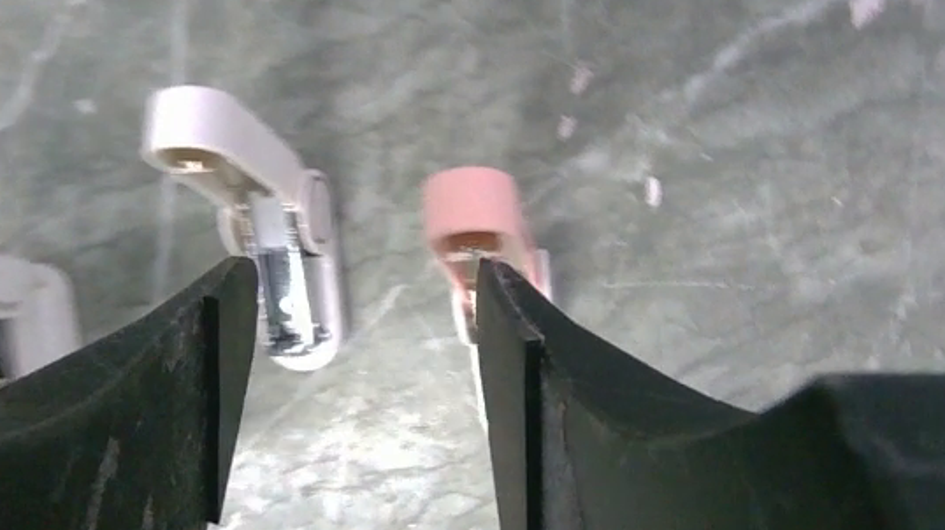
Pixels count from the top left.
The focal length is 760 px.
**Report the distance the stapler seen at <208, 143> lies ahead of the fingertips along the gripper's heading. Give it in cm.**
4.0

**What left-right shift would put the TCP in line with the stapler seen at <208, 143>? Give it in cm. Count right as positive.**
-3.8

